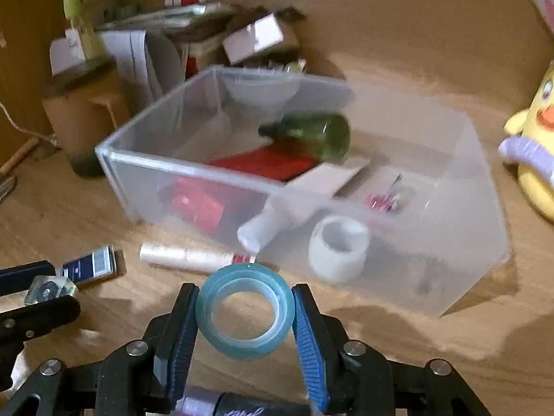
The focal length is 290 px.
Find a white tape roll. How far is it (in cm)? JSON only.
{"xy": [338, 244], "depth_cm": 15.0}
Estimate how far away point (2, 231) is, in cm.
25.5
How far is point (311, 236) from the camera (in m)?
0.156
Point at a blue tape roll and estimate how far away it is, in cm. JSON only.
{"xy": [241, 277], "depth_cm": 11.8}
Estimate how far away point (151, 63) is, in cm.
26.8
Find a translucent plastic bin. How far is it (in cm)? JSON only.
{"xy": [431, 249], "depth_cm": 11.9}
